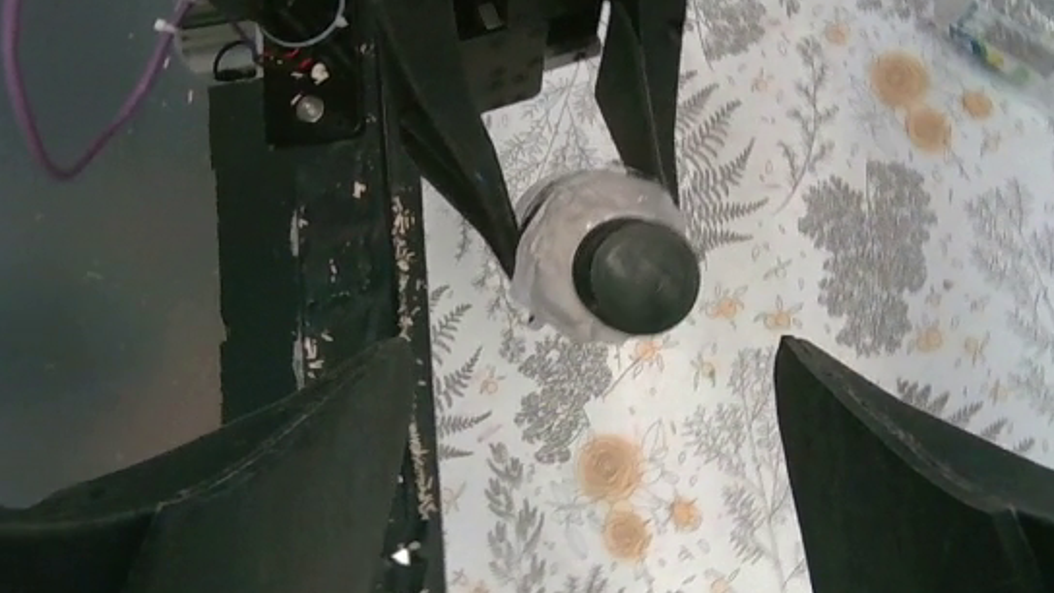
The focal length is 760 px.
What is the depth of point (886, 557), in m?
0.090
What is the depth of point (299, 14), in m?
0.503
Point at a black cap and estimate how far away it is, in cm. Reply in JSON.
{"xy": [636, 268], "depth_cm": 18.6}
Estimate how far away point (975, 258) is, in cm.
49.5
